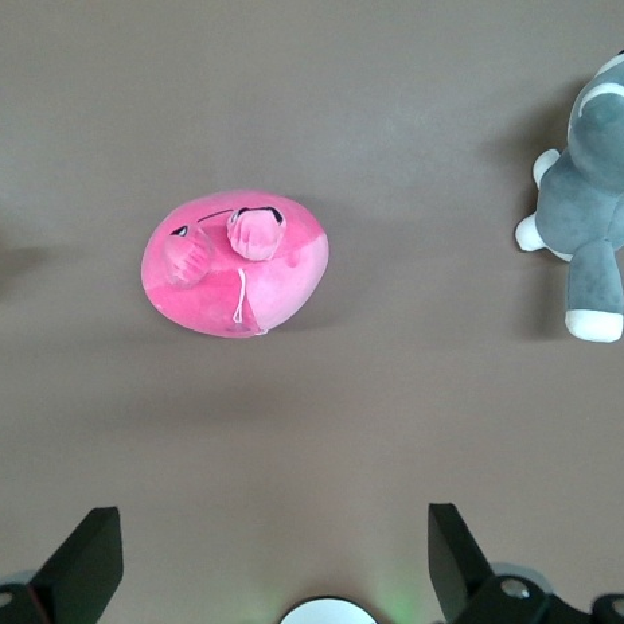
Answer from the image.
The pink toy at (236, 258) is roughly 0.182 m across.
